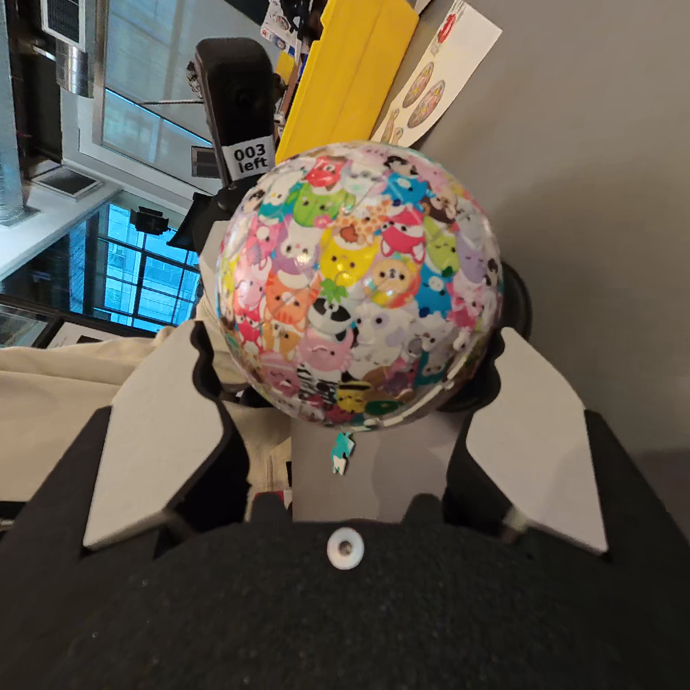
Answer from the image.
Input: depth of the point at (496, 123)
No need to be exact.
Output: 0.20 m
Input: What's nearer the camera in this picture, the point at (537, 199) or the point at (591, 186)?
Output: The point at (591, 186)
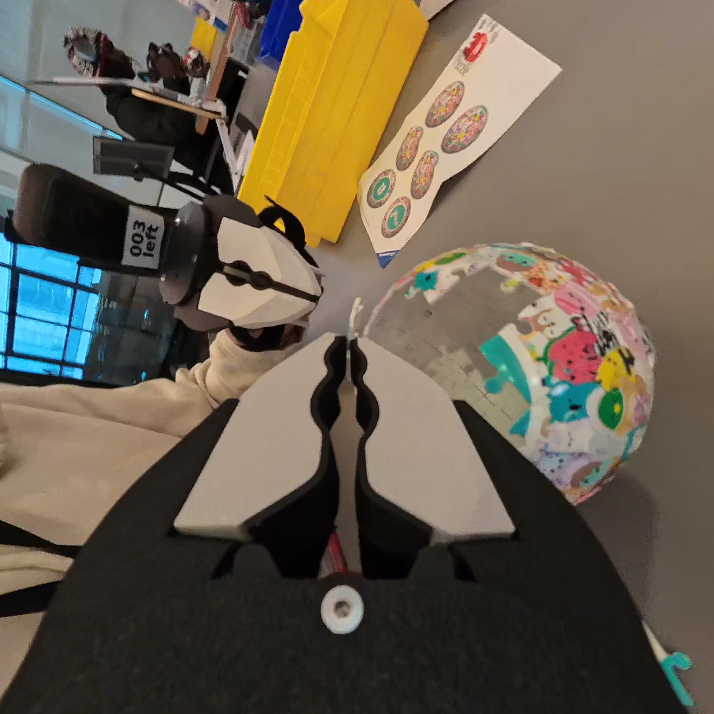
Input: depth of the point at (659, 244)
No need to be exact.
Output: 0.19 m
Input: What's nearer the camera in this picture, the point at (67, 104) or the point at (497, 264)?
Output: The point at (497, 264)
